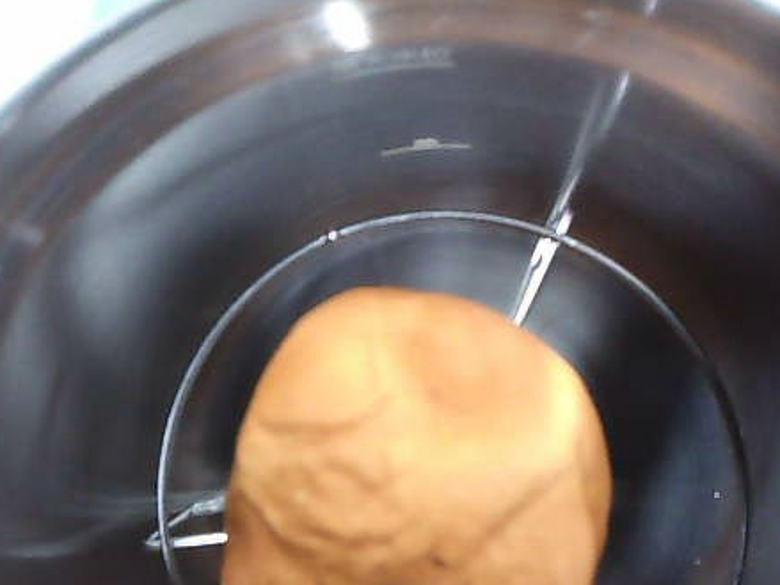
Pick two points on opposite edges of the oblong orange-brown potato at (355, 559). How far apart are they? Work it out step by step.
True span ≈ 4.1 cm
Edge pixels: (224, 558), (598, 563)
Span in pixels = sqrt((598 - 224)^2 + (563 - 558)^2) = 374 px
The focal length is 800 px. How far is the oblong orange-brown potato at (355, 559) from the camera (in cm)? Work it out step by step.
Distance = focal length * true span / span in pixels = 800 * 4.1 / 374 = 8.8 cm
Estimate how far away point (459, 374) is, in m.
0.090
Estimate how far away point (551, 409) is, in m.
0.090
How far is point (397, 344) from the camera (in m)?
0.090
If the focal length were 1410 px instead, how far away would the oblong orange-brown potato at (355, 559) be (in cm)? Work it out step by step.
Distance = focal length * true span / span in pixels = 1410 * 4.1 / 374 = 15.5 cm
